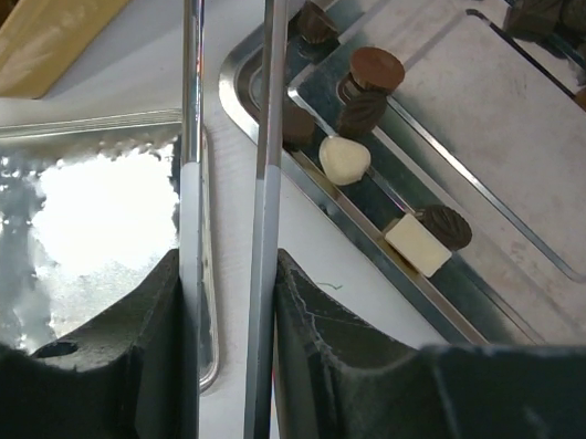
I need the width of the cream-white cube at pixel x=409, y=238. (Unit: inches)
0.8 inches.

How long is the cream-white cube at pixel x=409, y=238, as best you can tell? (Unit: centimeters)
3.6 centimeters.

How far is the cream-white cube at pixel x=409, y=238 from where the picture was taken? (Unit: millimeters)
290 millimeters.

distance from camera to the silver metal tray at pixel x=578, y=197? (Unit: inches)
11.7 inches.

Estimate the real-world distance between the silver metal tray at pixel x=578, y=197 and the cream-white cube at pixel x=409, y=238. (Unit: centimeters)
11.3 centimeters.

